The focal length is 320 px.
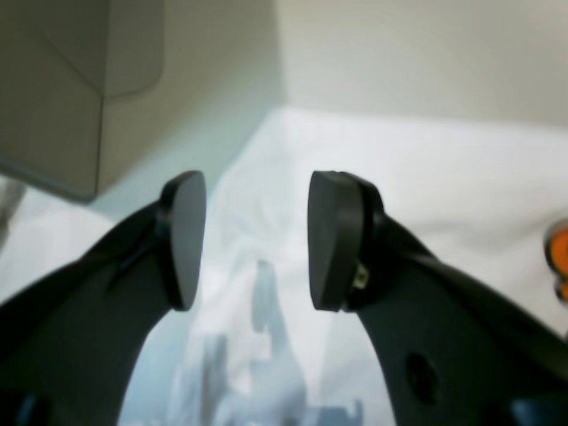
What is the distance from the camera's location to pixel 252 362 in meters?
0.227

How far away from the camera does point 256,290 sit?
0.241 metres

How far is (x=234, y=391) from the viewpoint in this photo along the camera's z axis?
223 millimetres

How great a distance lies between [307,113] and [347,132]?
0.038 metres

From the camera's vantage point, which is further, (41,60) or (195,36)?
(195,36)

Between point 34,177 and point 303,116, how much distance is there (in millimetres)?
213

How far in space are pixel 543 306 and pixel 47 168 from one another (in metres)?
0.356

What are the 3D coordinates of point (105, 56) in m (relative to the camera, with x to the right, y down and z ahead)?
(-0.175, -0.153, 0.306)

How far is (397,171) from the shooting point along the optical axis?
263 mm

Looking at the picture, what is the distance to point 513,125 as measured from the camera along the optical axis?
263mm

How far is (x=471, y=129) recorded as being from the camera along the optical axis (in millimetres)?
266

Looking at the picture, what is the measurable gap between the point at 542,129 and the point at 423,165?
0.312ft

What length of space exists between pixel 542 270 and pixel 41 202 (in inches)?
15.63

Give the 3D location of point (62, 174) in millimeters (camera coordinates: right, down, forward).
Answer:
(-172, -30, 240)

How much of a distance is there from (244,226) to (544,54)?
0.947 ft

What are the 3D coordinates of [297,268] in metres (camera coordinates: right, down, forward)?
(0.010, 0.042, 0.244)

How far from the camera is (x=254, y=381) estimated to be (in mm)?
224

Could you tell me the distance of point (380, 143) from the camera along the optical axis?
272mm

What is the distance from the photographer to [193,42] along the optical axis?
313mm
